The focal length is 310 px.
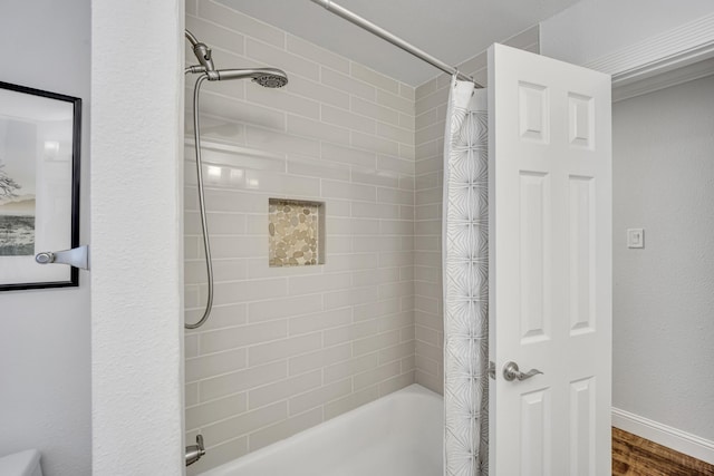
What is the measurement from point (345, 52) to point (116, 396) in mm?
1917

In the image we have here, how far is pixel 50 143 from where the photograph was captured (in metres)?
1.02

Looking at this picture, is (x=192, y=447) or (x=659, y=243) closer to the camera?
(x=192, y=447)

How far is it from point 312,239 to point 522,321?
3.68 feet

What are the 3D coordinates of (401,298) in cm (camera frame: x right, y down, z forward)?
(30, 42, 215)

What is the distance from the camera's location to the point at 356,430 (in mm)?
1779

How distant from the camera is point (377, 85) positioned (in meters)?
2.03

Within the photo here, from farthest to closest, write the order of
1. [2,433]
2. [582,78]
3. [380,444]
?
[380,444]
[582,78]
[2,433]

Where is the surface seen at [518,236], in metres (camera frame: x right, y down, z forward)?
(0.59, 0.00, 1.14)

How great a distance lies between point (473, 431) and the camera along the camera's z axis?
1272 millimetres

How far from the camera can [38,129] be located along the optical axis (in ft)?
3.32

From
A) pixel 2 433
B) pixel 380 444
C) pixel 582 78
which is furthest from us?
pixel 380 444

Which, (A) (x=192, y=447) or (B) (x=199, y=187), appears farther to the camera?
(B) (x=199, y=187)

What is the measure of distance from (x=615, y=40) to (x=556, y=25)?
30 centimetres

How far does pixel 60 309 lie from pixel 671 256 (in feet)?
10.1

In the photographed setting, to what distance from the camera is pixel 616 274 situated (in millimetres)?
2191

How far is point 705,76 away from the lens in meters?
1.79

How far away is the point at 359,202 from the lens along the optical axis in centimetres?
193

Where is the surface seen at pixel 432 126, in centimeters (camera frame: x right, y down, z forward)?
(51, -76, 212)

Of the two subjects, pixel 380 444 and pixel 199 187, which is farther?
pixel 380 444

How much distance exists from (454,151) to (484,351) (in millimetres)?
862

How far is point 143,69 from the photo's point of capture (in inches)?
19.7

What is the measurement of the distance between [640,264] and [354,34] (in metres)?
2.34
